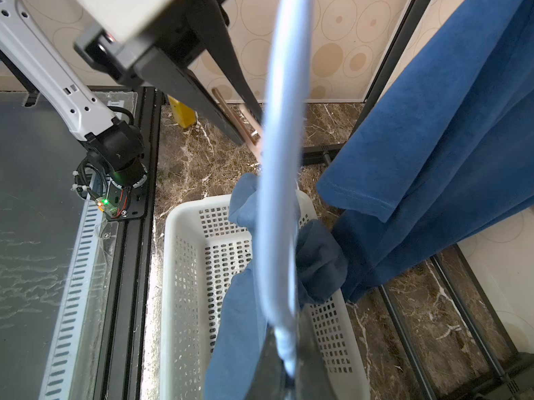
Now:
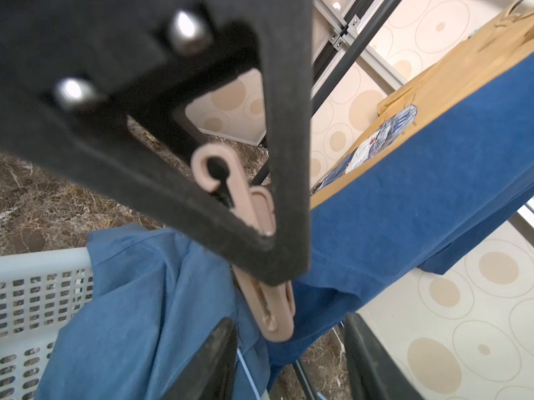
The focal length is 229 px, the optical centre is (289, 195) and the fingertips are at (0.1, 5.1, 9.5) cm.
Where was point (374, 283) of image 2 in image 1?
[384, 207]
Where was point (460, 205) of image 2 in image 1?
[422, 143]
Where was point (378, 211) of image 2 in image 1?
[367, 154]
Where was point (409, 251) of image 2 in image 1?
[397, 181]
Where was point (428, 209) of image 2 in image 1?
[400, 148]
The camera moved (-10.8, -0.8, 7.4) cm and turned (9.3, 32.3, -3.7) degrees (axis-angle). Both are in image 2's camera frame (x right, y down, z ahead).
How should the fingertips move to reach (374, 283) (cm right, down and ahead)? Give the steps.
In image 1: (384, 207)
Lens distortion: small
Corrected for the turn = (384, 207) rotated by (-9.3, -32.3, 3.7) degrees = (248, 246)
Parallax in x = 248 - 374 = -126 px
Pixels from centre = 248 - 289 = -41 px
Depth = (focal length * move right - pixels from centre * move ahead) / parallax = (229 * (-10.8) - (-41) * 7.4) / (-126) = (-2473.2 - (-303.4)) / (-126) = -2169.8 / (-126) = 17.2 cm
Right of the camera ≈ 6.3 cm
Down from the camera ≈ 6.1 cm
Offset = (right, down, depth) - fingertips = (6.3, 6.1, 17.2) - (0.1, 5.1, 9.5) = (6.2, 1.0, 7.7) cm
Between the fingers? no
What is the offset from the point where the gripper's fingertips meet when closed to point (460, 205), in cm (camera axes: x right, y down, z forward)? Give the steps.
In image 1: (422, 143)
Lens distortion: small
Corrected for the turn = (422, 143) rotated by (-9.3, -32.3, 3.7) degrees = (281, 190)
Parallax in x = 281 - 460 = -179 px
Pixels from centre = 281 - 289 = -8 px
Depth = (focal length * move right - pixels from centre * move ahead) / parallax = (229 * (-10.8) - (-8) * 7.4) / (-179) = (-2473.2 - (-59.2)) / (-179) = -2414 / (-179) = 13.5 cm
Right of the camera = (x - centre x) * depth / focal length = (460 - 289) * 13.5 / 229 = 10.1 cm
Down from the camera = (y - centre y) * depth / focal length = (205 - 195) * 13.5 / 229 = 0.6 cm
Offset = (right, down, depth) - fingertips = (10.1, 0.6, 13.5) - (0.1, 5.1, 9.5) = (10.0, -4.5, 4.0) cm
Between the fingers? no
